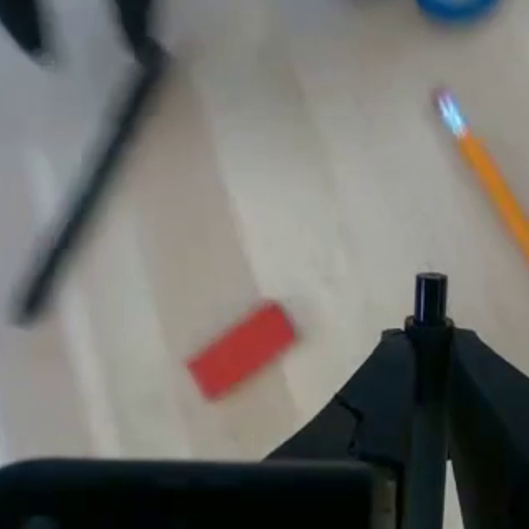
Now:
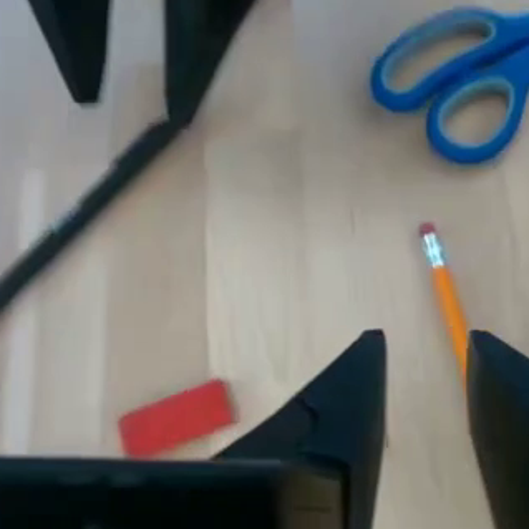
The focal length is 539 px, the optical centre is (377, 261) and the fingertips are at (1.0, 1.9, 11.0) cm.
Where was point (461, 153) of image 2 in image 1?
[458, 4]
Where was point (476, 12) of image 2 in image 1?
out of view
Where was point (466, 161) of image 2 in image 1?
[465, 12]
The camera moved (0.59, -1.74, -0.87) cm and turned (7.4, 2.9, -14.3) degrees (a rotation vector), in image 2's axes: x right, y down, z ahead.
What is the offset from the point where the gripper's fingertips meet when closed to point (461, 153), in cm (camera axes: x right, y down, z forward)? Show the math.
In image 1: (458, 4)
Lens distortion: small
With the camera's turn undone = (458, 4) rotated by (-7.4, -2.9, 14.3) degrees = (476, 109)
Shift in y = 109 - 153 = -44 px
Pixels from centre = 109 - 261 = -152 px
Depth = (focal length * move down - pixels from centre * move ahead) / shift = (539 * (-1.74) - (-152) * (-0.87)) / (-44) = (-937.86 - 132.24) / (-44) = -1070.1 / (-44) = 24.3 cm
Right of the camera = (x - centre x) * depth / focal length = (461 - 377) * 24.3 / 539 = 3.8 cm
Down from the camera = (y - centre y) * depth / focal length = (153 - 261) * 24.3 / 539 = -4.9 cm
Offset = (right, down, depth) - fingertips = (3.8, -4.9, 24.3) - (1.0, 1.9, 11.0) = (2.8, -6.8, 13.3) cm
Is that point where the fingertips would close? no
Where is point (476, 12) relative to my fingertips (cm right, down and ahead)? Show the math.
In image 1: out of view, so can't triangulate
Depth by eye ≈ 25.7 cm
Right of the camera ≈ 4.8 cm
Down from the camera ≈ -12.0 cm
Offset = (right, down, depth) - fingertips = (4.8, -12.0, 25.7) - (1.0, 1.9, 11.0) = (3.8, -13.9, 14.7) cm
Is that point where the fingertips would close? no
